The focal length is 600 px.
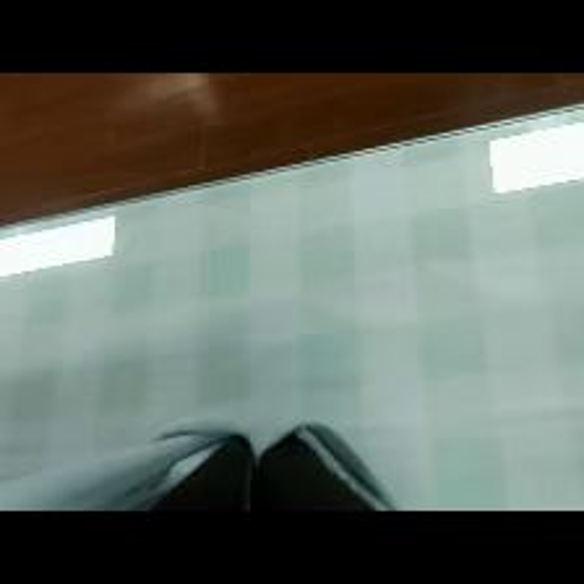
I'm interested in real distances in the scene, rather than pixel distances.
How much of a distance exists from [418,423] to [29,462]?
0.281 metres

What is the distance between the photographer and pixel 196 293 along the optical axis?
0.450 metres

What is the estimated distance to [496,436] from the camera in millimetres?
351

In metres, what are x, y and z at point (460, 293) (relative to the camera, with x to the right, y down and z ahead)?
(0.135, -0.021, 0.390)

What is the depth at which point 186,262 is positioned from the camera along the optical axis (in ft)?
1.522

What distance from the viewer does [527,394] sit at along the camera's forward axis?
35.5 centimetres

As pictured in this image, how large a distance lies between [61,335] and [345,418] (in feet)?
0.780

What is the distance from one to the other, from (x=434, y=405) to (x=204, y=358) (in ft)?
0.526

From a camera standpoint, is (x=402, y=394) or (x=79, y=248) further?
(x=79, y=248)

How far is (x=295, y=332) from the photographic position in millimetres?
414

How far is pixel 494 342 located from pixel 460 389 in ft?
0.121

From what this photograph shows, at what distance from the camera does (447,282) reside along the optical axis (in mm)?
395

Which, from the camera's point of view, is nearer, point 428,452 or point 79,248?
point 428,452

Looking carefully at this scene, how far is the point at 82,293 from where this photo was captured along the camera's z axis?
485 mm

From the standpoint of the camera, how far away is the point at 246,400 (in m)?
0.408

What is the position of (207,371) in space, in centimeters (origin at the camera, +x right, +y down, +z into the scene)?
(-3.3, 3.3, 42.5)

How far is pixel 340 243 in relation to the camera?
42.8cm

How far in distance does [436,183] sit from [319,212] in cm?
8.5

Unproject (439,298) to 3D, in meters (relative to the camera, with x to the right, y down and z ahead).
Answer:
(0.122, -0.017, 0.393)

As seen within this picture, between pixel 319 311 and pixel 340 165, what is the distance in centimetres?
11.9
